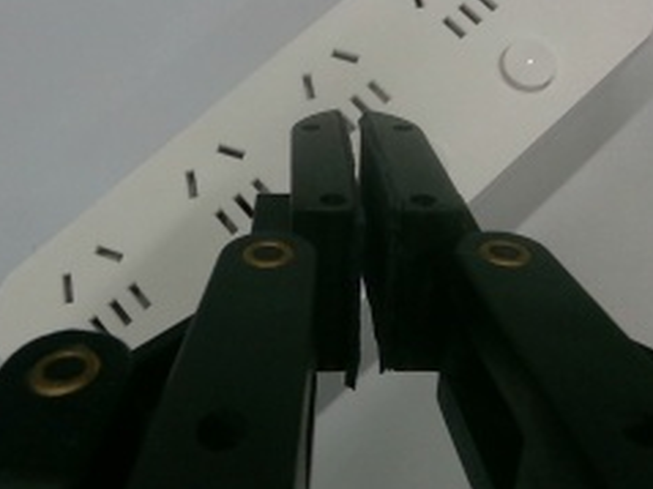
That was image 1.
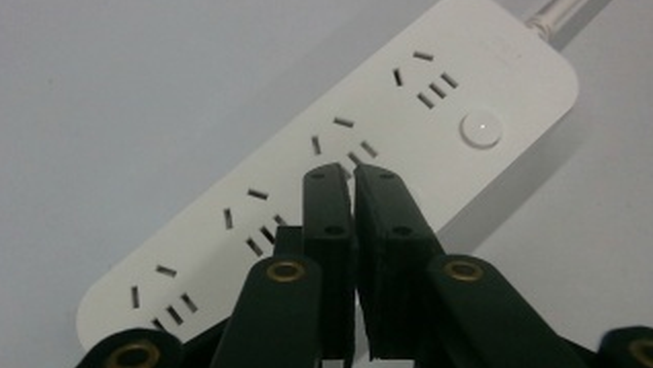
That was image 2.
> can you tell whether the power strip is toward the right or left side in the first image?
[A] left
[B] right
B
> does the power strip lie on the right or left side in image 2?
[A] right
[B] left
A
